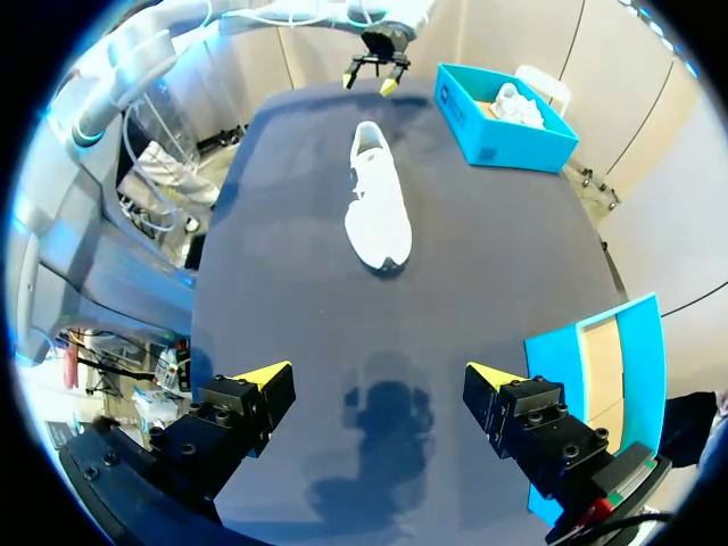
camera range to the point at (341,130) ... 562 millimetres
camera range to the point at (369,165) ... 373 millimetres
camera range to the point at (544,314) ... 371 millimetres
